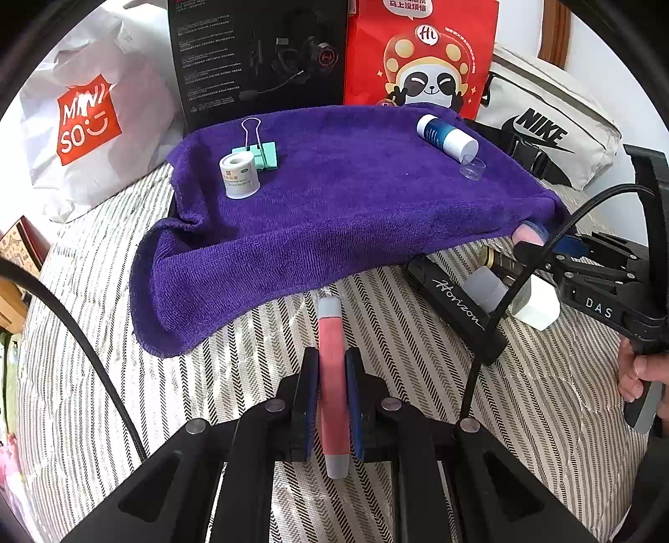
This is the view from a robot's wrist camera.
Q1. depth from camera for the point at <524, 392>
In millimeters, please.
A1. 112 mm

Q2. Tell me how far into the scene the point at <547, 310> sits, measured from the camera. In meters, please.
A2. 0.120 m

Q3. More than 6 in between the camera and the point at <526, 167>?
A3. yes

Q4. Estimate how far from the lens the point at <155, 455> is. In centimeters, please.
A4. 4.8 cm

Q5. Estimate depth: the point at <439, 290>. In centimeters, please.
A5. 13.9 cm

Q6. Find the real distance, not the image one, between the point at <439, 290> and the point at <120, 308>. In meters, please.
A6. 0.215 m

